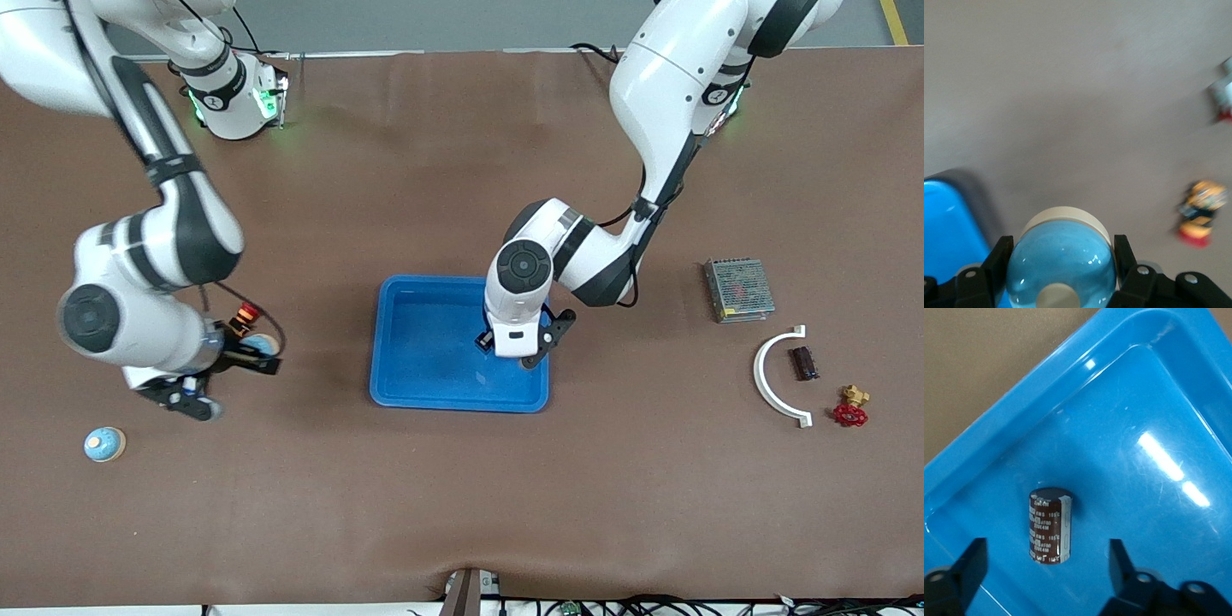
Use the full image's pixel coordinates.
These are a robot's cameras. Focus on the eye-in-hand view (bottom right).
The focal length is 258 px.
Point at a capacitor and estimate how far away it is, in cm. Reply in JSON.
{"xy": [1049, 525], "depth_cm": 16.1}
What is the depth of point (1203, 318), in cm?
13.3
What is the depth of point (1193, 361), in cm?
14.8
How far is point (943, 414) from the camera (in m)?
0.183
